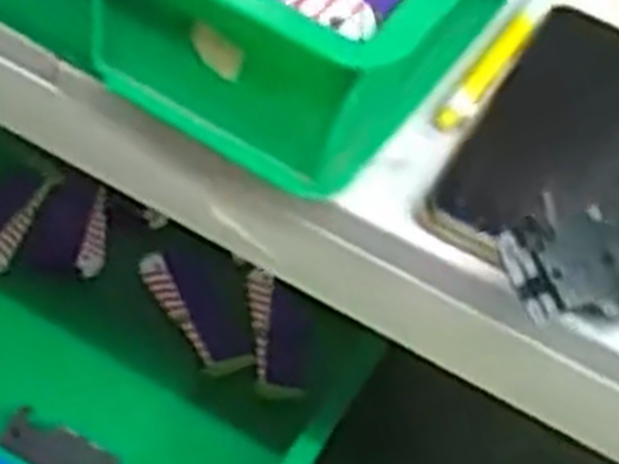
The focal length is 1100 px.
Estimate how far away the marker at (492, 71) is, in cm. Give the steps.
Opposite edges: (528, 11), (441, 132)
Actual size across the view ≈ 6.6 cm
Size in the image = √((528 − 441)² + (132 − 11)²) = 149 px
Distance from the camera = focal length × actual size ÷ size in the image = 1100 × 6.6 ÷ 149 = 48.7 cm
